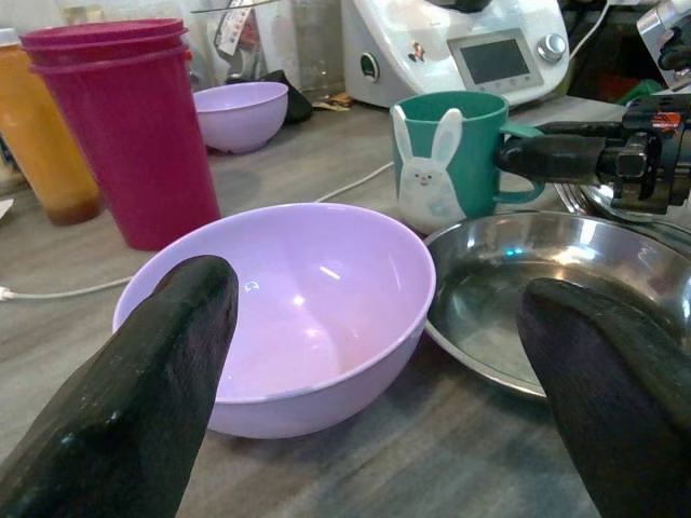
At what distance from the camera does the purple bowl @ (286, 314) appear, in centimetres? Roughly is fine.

Somewhere near 25 cm.

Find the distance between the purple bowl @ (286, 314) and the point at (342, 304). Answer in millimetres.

It comes to 32 mm.

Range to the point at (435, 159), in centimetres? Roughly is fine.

28 cm.

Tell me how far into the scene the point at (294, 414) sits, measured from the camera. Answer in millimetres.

Estimated at 162 mm.

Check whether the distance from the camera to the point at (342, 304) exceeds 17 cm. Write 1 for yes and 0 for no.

1

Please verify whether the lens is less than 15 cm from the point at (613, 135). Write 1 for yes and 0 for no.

0

